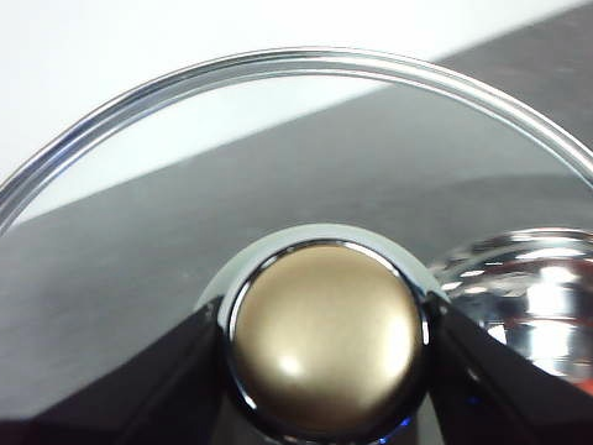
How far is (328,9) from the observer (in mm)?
728

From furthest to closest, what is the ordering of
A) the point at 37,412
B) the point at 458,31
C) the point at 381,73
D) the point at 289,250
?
the point at 458,31 > the point at 37,412 > the point at 381,73 > the point at 289,250

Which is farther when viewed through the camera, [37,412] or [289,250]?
[37,412]

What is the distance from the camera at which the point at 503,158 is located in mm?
653

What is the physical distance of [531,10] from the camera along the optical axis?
31.50 inches

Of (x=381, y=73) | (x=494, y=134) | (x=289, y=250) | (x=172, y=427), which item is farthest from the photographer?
(x=494, y=134)

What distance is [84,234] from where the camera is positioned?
782 mm

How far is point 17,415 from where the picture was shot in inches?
23.71

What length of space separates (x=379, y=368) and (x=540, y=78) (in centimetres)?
74.2

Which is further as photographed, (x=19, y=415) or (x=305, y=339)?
(x=19, y=415)

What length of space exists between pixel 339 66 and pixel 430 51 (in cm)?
70.1

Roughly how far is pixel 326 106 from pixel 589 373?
1.858 ft

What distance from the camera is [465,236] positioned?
591 millimetres

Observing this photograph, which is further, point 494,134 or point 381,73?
point 494,134

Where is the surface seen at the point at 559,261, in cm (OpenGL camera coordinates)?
(17.5, -2.6, -36.9)

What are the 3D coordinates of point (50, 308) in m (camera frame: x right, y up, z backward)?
(-0.295, -0.103, -0.699)

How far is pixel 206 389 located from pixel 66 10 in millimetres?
665

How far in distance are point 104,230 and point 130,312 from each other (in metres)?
0.163

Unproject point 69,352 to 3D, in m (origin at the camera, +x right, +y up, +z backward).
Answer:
(-0.249, -0.143, -0.642)

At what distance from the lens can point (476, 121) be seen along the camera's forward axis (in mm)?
712

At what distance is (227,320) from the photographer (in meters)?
0.113

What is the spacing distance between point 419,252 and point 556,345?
0.242m

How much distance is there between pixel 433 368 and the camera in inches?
4.48
